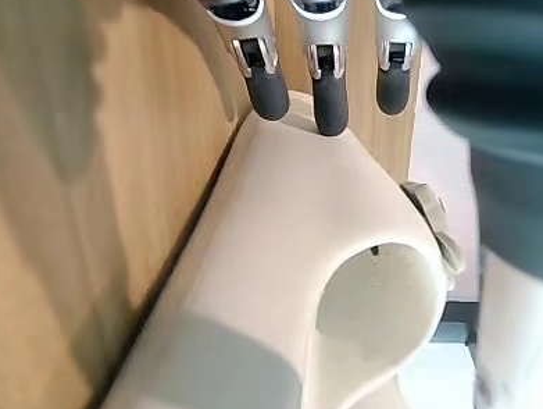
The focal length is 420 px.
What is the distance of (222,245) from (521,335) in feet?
0.228

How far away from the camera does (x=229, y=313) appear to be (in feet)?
0.311

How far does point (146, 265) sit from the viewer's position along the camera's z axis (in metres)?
0.100

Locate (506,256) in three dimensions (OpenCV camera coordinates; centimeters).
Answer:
(3.6, 0.8, 6.1)

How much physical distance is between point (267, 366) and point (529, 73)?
0.073 meters

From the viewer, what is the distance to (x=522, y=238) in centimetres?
5.6

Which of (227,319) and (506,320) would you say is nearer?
(506,320)

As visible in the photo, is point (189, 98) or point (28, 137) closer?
point (28, 137)

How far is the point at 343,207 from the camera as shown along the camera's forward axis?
0.116 metres

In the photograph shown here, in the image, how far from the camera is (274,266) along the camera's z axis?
0.103 meters

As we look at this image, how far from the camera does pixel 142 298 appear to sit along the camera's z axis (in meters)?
0.101

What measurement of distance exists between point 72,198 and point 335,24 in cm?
7.2

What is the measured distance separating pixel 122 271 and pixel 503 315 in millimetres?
72

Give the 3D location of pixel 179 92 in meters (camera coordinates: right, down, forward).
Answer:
(-0.022, -0.027, 0.106)

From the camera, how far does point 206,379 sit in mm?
86

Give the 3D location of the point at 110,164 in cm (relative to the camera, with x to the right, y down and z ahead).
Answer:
(-2.8, -0.7, 8.0)

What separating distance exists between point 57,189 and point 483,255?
0.068 m

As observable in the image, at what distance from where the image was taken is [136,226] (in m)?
0.093

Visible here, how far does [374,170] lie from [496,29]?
0.309 ft

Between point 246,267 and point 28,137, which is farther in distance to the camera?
point 246,267

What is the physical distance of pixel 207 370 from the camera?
87 millimetres
